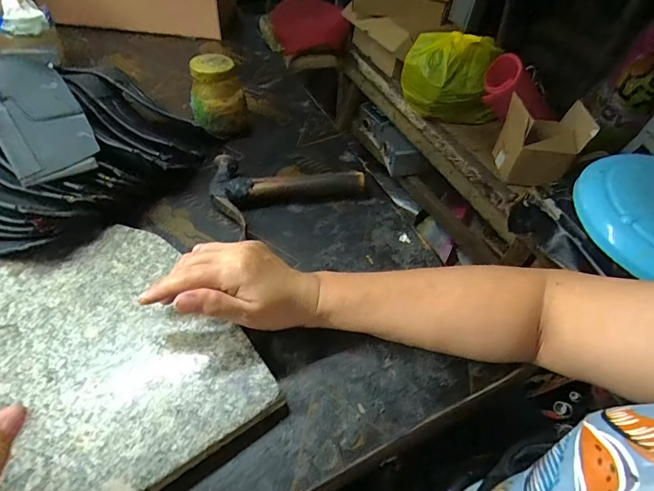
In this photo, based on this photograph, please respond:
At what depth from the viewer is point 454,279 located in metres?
0.35

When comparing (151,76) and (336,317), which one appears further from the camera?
(151,76)

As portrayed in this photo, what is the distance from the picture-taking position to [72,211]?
1.319 feet

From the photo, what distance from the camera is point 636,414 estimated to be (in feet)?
0.75

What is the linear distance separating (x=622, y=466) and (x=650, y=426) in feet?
0.09

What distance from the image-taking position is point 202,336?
355mm

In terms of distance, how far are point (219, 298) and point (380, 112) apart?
1.18 m

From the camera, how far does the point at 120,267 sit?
397mm

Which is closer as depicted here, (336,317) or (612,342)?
(612,342)

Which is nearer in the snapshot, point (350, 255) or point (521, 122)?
point (350, 255)

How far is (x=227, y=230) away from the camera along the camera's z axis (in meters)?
0.47

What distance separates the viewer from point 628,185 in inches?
24.05

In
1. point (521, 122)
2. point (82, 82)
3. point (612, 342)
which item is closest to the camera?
point (612, 342)

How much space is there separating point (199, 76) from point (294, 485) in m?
0.47

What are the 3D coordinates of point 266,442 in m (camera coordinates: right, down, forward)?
(-0.047, 0.155, 0.319)

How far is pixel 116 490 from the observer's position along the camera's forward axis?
10.94 inches

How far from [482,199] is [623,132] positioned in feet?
3.84

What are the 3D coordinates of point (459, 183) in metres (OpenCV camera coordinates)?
(0.347, -0.162, 1.030)

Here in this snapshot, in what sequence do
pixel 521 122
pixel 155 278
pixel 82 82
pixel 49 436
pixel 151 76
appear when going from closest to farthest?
pixel 49 436
pixel 155 278
pixel 82 82
pixel 151 76
pixel 521 122

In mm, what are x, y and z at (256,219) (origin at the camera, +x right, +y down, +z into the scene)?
(-80, -30, 465)

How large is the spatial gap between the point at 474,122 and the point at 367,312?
0.91 m

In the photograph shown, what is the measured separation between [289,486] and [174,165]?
1.163 ft

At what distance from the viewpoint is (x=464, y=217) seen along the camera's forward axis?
125.8 centimetres
